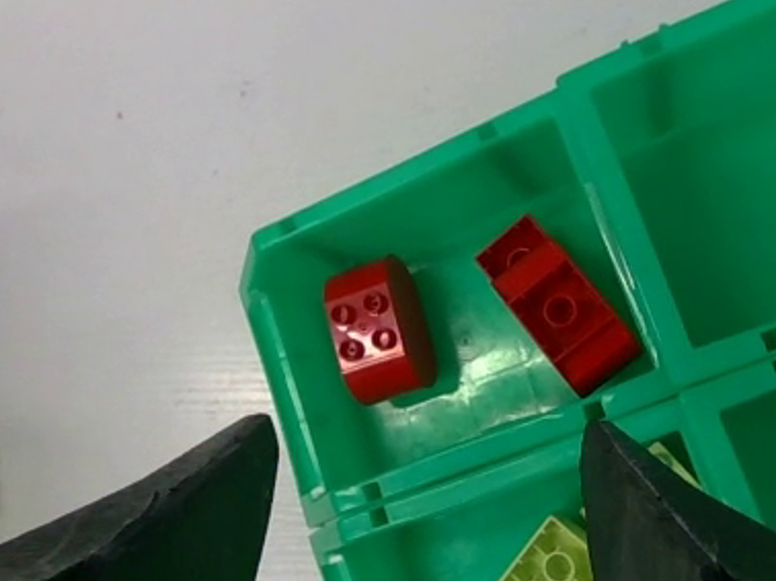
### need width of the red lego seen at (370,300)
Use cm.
4.3 cm.

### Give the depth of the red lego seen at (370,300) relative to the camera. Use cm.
34.9 cm.

